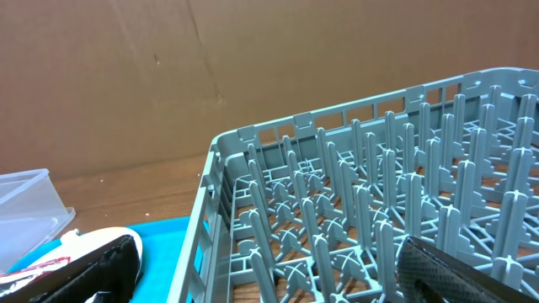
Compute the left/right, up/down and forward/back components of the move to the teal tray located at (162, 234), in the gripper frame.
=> Left by 6.3 inches, then down by 8.5 inches, then forward by 9.8 inches
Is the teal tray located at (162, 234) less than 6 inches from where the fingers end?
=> No
